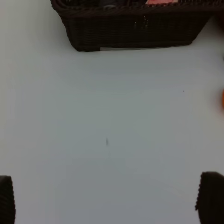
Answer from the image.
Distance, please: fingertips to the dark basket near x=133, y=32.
Estimated at 42.6 cm.
